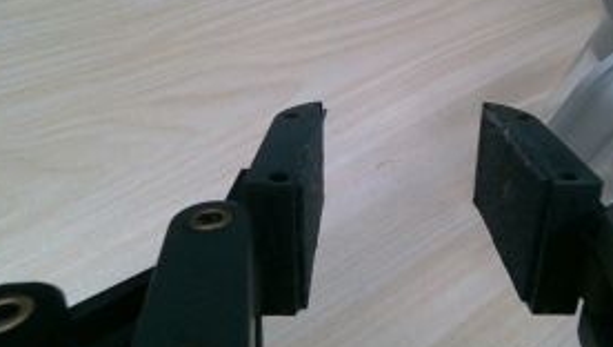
Checking: how far is the spot at (440,314) from the spot at (105,252) in centimeters?
Answer:
12.5 cm
Compute the depth of the spot at (12,276) in camera coordinates. Measure in centimeters.
Answer:
18.0 cm
is the spot at (458,87) further away than 59 cm from cam
Answer:
no
